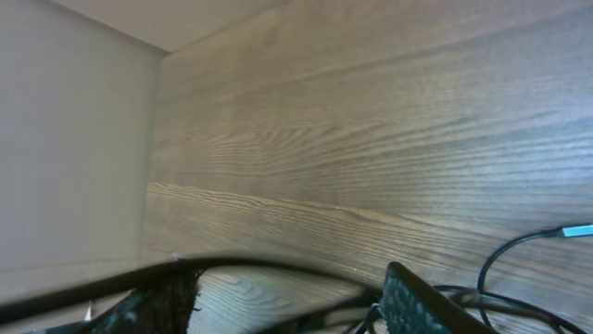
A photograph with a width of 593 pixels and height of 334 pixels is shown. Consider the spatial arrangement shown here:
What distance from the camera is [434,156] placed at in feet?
1.191

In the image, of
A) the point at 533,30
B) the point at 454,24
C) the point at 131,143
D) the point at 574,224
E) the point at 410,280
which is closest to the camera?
the point at 410,280

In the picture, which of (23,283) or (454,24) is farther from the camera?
(23,283)

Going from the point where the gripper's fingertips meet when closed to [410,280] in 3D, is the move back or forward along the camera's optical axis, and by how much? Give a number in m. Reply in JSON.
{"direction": "back", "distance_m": 0.017}

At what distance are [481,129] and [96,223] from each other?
904 millimetres

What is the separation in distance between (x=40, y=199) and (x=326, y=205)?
0.715 metres

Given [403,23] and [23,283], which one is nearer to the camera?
[403,23]

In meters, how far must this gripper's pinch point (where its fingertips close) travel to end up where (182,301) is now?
0.033

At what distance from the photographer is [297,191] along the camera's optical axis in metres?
0.500

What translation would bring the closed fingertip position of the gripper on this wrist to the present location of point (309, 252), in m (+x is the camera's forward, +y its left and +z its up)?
(0.374, -0.025, -0.101)

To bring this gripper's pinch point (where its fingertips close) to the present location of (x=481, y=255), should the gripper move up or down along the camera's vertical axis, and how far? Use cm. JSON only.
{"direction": "down", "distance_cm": 6.2}

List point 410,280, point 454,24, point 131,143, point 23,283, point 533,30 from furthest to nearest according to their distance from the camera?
point 131,143 → point 23,283 → point 454,24 → point 533,30 → point 410,280

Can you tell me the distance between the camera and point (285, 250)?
19.80 inches

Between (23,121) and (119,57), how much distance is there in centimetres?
28.4

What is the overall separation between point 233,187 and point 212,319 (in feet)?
0.898

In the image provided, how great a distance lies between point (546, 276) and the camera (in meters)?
0.284

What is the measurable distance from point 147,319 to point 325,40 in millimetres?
501

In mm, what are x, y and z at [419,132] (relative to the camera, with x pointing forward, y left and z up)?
(378, -158, 42)

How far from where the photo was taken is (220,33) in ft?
2.331

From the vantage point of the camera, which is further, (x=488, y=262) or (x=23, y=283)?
(x=23, y=283)

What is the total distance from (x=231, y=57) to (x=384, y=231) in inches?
19.75

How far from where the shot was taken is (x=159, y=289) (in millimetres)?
71

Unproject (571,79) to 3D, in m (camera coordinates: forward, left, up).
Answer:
(0.287, -0.267, 0.083)

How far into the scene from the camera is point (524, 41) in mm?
314

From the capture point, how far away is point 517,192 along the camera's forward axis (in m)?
0.305

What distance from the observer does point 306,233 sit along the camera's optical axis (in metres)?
0.479

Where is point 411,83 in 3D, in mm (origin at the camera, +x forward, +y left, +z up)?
(390, -154, 106)
